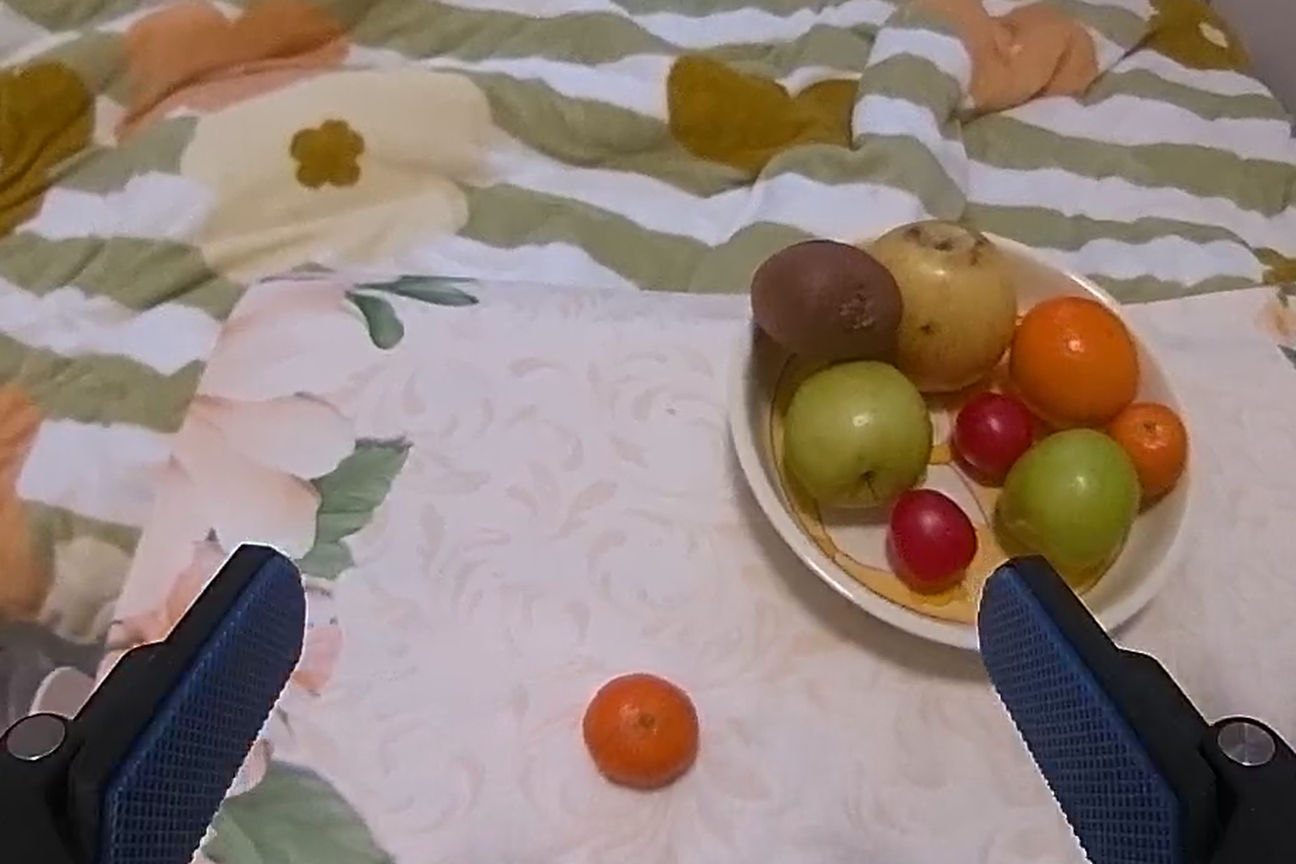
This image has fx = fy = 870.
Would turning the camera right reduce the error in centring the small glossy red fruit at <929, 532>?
yes

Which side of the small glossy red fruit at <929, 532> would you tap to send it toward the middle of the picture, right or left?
right

